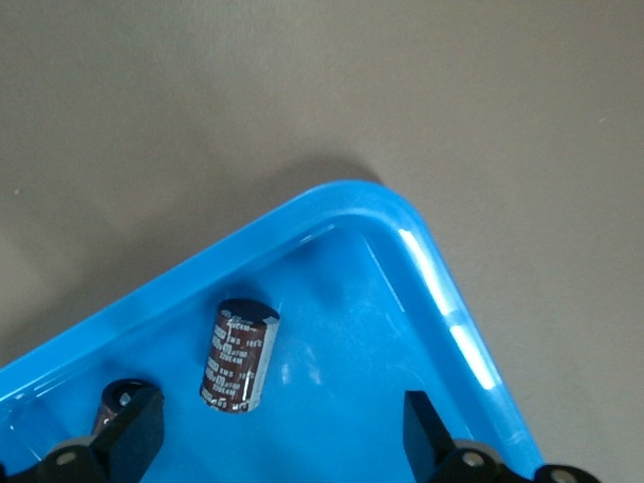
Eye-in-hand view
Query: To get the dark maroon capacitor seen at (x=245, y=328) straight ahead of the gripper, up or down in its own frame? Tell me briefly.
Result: The gripper should go up.
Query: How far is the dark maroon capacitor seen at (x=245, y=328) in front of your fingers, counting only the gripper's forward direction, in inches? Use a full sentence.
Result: The forward distance from the fingertips along the gripper's pointing direction to the dark maroon capacitor seen at (x=245, y=328) is 0.5 in.
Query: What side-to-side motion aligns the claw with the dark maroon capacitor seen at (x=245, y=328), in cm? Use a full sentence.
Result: Taken left-right from the claw, the dark maroon capacitor seen at (x=245, y=328) is located 1.7 cm left.
